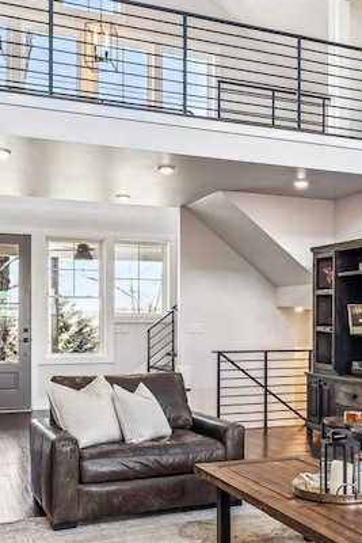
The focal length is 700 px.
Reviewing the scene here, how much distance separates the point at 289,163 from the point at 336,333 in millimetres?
1767

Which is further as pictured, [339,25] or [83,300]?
[83,300]

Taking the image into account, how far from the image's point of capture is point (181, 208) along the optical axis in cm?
880

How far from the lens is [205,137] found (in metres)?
5.86

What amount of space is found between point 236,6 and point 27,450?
6251 mm

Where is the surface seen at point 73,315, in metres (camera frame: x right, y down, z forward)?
(-1.50, 0.65, 10.09)

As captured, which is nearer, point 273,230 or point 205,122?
point 205,122

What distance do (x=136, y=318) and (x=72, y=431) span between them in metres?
6.14

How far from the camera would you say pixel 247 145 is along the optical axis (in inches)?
236

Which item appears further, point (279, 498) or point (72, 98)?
point (72, 98)

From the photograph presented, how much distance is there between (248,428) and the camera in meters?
8.30

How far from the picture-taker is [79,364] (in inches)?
392

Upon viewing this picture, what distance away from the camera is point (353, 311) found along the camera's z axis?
666cm

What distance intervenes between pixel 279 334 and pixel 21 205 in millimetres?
3924

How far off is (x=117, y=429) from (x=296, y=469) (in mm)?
1318

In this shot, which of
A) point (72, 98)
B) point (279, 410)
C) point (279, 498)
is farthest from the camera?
point (279, 410)

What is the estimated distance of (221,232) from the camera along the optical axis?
8810mm

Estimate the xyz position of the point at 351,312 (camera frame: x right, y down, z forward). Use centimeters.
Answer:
(166, 41, 669)

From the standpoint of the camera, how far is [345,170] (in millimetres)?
6357

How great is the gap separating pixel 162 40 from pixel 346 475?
8.17m

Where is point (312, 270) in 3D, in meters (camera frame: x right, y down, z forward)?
(1.44, 0.01, 7.59)

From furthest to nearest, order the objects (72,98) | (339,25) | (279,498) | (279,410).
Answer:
(279,410) > (339,25) > (72,98) > (279,498)

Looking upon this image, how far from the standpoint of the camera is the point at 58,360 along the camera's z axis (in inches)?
388
